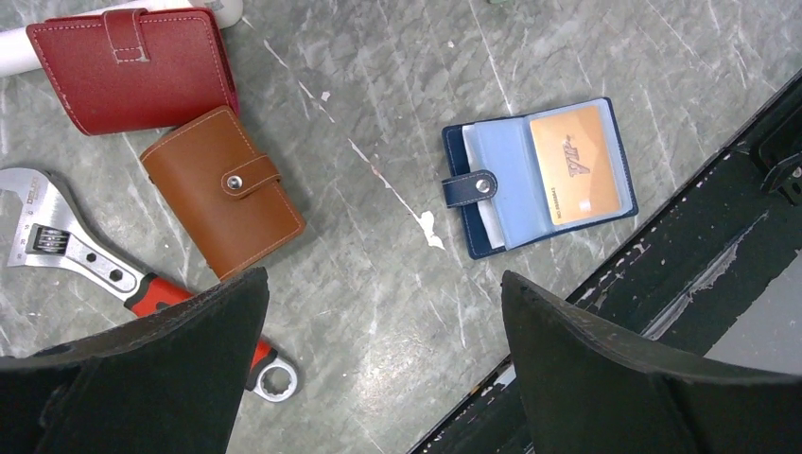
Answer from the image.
Is the measured width of the orange-tan credit card at (572, 151) below 0.03 m? Yes or no? No.
If someone slid the card holder at (134, 61) over to the orange-tan credit card at (572, 151), would it travel up or down in the frame? down
Can you tell me if the card holder at (134, 61) is right or left of the orange-tan credit card at (572, 151) in this shot? left
